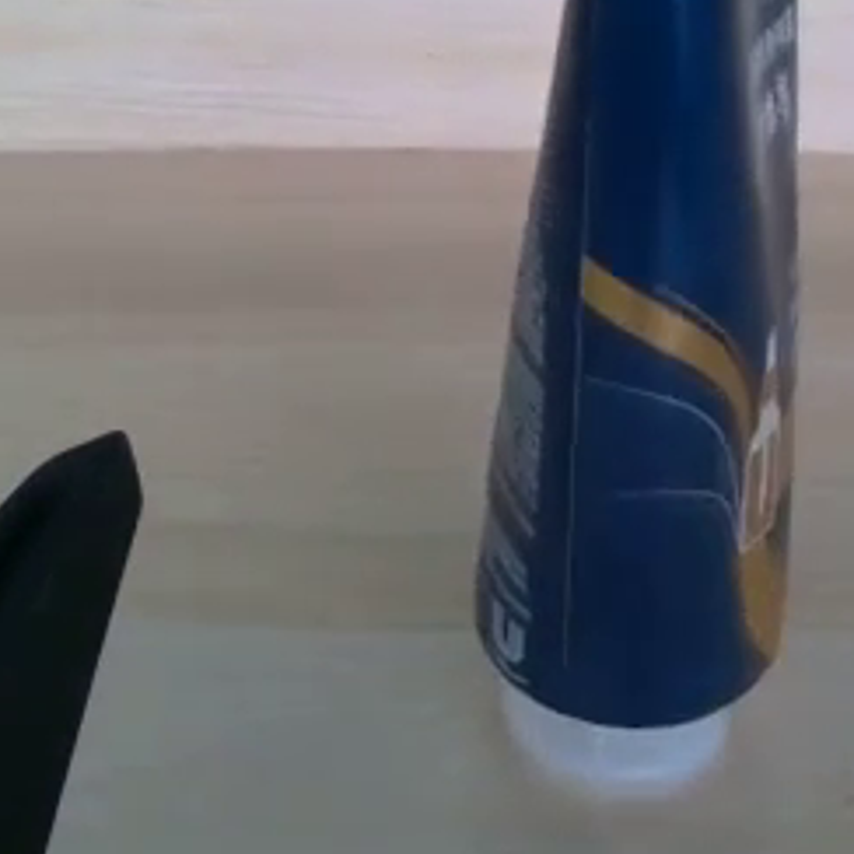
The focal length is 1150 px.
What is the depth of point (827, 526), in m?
0.311
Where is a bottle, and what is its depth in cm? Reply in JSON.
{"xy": [645, 425], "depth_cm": 17.6}
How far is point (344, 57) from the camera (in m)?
0.494
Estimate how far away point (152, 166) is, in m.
0.498
